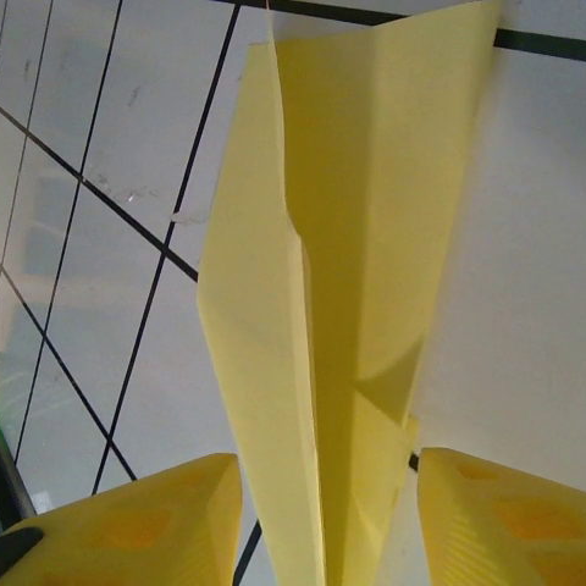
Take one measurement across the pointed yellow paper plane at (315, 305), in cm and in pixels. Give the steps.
True size ≈ 16.1 cm
Opposite edges: (267, 547), (372, 28)
Apparent size = √((372 - 267)² + (547 - 28)²) = 530 px
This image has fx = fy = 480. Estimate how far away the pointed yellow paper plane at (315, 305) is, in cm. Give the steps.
Depth = focal length × true size / apparent size = 480 × 16.1 / 530 = 14.6 cm
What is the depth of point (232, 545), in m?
0.09
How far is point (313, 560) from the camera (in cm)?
14.1
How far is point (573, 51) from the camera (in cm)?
10.0
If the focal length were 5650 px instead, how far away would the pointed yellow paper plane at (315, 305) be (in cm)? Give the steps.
Depth = focal length × true size / apparent size = 5650 × 16.1 / 530 = 171.6 cm
